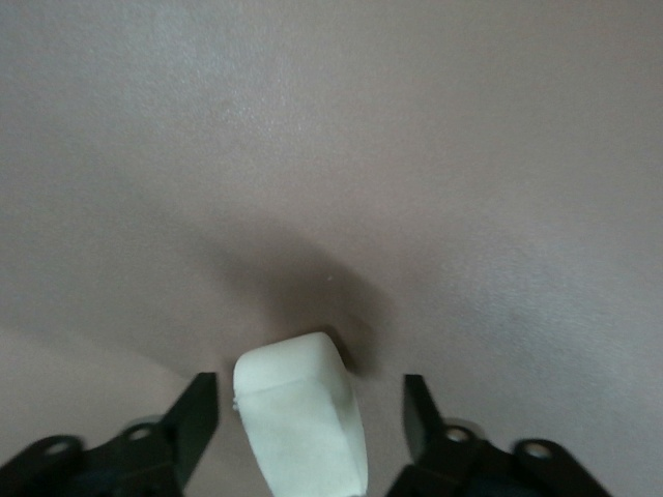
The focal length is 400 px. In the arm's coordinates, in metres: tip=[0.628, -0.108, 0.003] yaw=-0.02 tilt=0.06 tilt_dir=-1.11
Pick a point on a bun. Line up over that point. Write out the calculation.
Bun: at (304, 419)
Spot straight below the gripper: (309, 404)
Offset right in the picture ≈ -0.001 m
Offset up in the picture ≈ 0.008 m (measured in the arm's xy plane; from this camera angle, the point appears below the landing spot)
Picture right, in the arm's axes = (cos(yaw), sin(yaw)) = (cos(-0.02), sin(-0.02)) = (1.000, -0.020)
Picture up, in the arm's axes = (-sin(yaw), cos(yaw)) = (0.020, 1.000)
Move = offset right · picture right + offset up · picture up = -0.001 · (1.000, -0.020) + 0.008 · (0.020, 1.000) = (-0.001, 0.008) m
New position = tip + move = (0.628, -0.108) + (-0.001, 0.008) = (0.627, -0.100) m
Distance to move = √((-0.001)² + 0.008²) = 0.008 m
Lined up before the move (within 0.02 m)? 0.008 < 0.02, so yes
